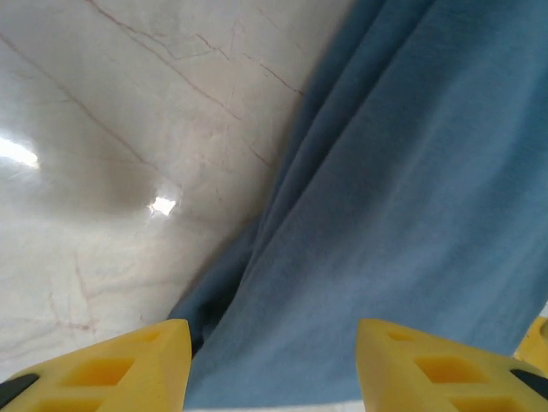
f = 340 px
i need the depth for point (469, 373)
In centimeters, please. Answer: 6.6 cm
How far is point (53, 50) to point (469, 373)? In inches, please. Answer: 4.2 in
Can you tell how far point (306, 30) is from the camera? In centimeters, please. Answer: 8.7 cm
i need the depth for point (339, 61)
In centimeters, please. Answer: 9.5 cm
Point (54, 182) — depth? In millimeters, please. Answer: 85 mm
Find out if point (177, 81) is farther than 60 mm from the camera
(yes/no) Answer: yes
